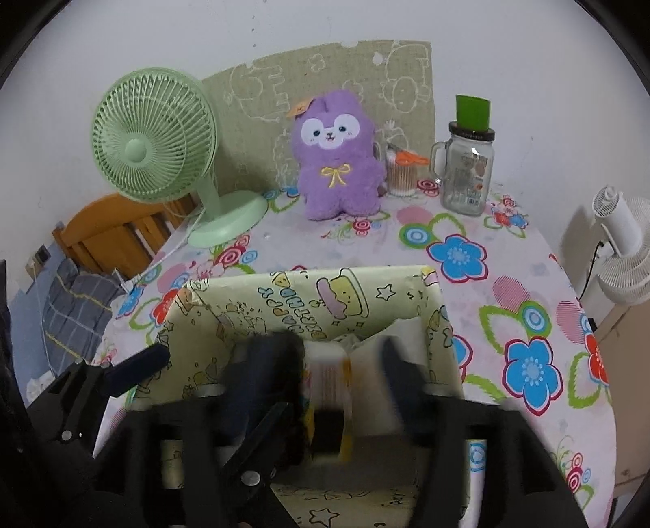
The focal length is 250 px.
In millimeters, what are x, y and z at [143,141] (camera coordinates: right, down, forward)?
(-228, -174, 221)

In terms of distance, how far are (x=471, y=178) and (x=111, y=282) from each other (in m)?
1.120

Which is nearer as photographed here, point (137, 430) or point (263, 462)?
point (137, 430)

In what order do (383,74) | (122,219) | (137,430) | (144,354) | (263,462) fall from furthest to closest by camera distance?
(122,219) → (383,74) → (144,354) → (263,462) → (137,430)

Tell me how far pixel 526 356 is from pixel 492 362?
0.142ft

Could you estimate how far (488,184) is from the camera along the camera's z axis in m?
0.298

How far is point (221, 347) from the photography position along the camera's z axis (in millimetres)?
217

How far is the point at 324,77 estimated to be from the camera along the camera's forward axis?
0.334m

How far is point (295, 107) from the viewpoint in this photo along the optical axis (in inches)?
14.04

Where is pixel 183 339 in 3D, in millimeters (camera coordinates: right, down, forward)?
(-111, 49, 172)

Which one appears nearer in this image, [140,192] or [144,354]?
[144,354]

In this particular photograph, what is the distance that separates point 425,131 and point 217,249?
17.02 inches

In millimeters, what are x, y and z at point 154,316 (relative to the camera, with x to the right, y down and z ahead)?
(-251, 57, 310)

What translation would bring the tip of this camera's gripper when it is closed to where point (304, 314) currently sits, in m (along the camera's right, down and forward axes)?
(-0.016, -0.008, 0.065)

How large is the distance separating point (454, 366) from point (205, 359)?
0.192 metres

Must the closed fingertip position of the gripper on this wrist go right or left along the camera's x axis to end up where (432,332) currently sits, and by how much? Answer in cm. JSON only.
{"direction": "right", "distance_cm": 6.2}

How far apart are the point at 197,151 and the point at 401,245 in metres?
0.304

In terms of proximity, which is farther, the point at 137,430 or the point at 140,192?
the point at 140,192

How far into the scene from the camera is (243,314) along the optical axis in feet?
0.656

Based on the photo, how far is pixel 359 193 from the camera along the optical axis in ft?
1.166

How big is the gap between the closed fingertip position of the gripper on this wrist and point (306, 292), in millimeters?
57

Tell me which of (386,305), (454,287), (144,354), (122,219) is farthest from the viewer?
(122,219)

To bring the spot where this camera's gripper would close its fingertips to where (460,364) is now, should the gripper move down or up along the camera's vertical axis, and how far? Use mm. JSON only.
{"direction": "down", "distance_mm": 43}

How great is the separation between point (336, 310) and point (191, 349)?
12.4cm

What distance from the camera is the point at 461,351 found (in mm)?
205

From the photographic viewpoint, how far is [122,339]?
0.286 metres

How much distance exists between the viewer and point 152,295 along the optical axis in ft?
1.123
